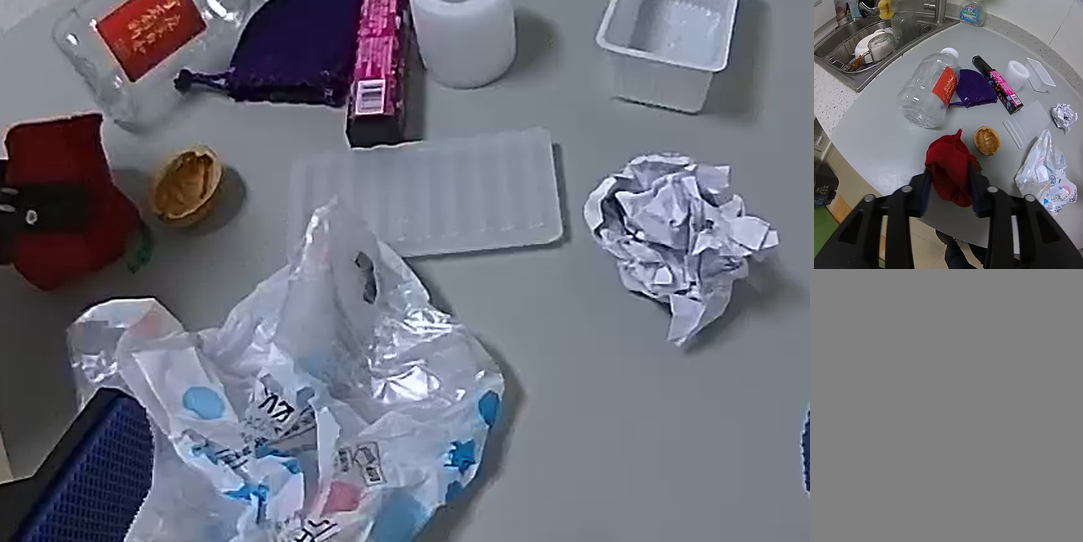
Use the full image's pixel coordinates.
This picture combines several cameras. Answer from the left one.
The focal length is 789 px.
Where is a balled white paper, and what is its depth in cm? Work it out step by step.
Position in the image: (676, 229)
Opposite edges: (623, 167), (732, 293)
Span in pixels = sqrt((732 - 623)**2 + (293 - 167)**2) = 167 px
Actual span ~ 5.8 cm
Depth = focal length * actual span / span in pixels = 789 * 5.8 / 167 = 27.4 cm
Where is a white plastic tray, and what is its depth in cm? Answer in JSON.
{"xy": [669, 17], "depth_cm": 36.3}
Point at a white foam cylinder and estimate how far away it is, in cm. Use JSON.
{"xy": [464, 17], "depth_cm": 31.8}
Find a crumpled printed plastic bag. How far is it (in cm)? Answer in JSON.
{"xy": [306, 441], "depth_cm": 23.7}
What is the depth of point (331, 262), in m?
0.262
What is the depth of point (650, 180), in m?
0.271
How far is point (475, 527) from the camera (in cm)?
24.3
